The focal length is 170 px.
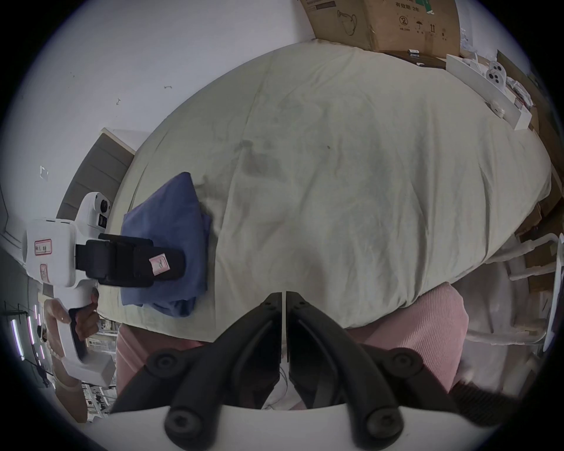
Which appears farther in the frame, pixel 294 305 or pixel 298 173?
pixel 298 173

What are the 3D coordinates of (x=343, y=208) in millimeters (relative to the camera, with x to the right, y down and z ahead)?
(61, -17, 156)

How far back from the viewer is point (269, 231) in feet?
0.578

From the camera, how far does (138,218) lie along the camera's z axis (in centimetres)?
19.2

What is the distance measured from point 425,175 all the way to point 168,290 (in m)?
0.320

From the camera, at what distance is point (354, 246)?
141 mm

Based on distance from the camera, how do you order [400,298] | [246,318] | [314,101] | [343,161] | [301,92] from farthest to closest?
[301,92] → [314,101] → [343,161] → [400,298] → [246,318]

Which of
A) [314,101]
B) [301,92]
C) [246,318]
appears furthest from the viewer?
[301,92]

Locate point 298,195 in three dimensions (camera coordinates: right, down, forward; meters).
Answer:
(0.018, -0.032, 0.178)

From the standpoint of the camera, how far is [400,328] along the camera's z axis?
0.340 feet

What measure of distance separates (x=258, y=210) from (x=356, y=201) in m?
0.107

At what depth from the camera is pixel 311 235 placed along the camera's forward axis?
0.159 m

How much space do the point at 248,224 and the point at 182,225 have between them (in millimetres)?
87

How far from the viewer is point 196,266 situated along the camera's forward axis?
17.7 cm

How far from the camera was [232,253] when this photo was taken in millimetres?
182

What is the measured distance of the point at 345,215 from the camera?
15.3 cm

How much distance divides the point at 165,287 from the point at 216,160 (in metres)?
0.218

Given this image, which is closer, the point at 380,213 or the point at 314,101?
the point at 380,213

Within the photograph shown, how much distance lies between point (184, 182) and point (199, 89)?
102.4 centimetres

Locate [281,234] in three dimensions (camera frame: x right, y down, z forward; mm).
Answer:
(0, 9, 170)

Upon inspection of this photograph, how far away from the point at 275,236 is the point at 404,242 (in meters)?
0.127

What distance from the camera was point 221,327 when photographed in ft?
0.529

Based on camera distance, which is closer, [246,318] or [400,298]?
[246,318]
